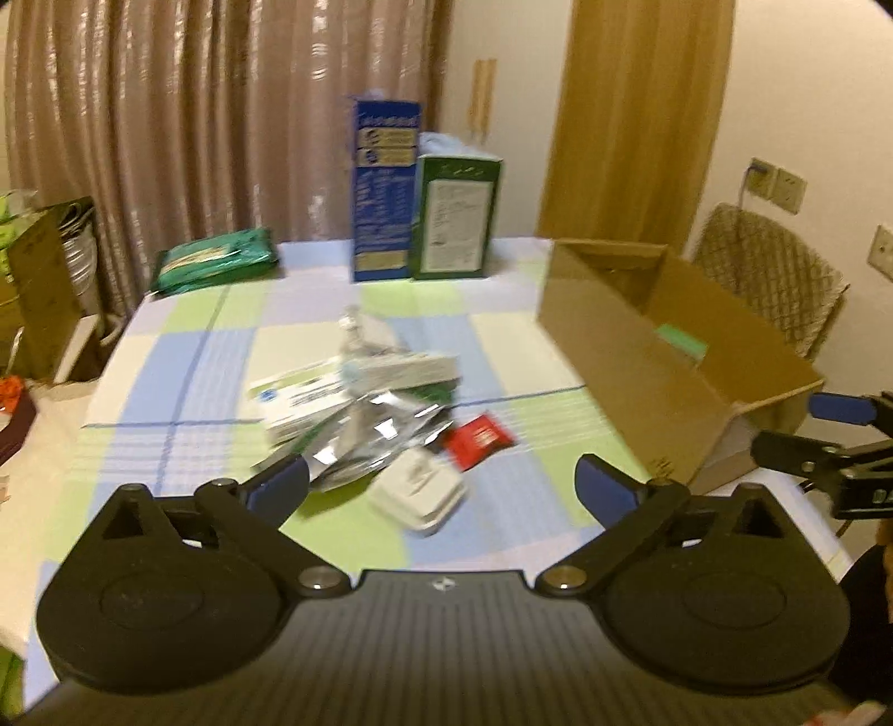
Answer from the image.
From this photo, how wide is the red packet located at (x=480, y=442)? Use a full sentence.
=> The width of the red packet located at (x=480, y=442) is 0.039 m.
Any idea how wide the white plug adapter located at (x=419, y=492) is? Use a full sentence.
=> The width across the white plug adapter located at (x=419, y=492) works out to 0.063 m.
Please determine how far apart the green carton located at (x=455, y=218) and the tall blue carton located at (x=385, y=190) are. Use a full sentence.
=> The real-world distance between the green carton located at (x=455, y=218) and the tall blue carton located at (x=385, y=190) is approximately 0.114 m.
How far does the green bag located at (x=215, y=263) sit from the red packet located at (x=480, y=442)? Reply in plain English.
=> Straight-line distance, the red packet located at (x=480, y=442) to the green bag located at (x=215, y=263): 0.480 m.
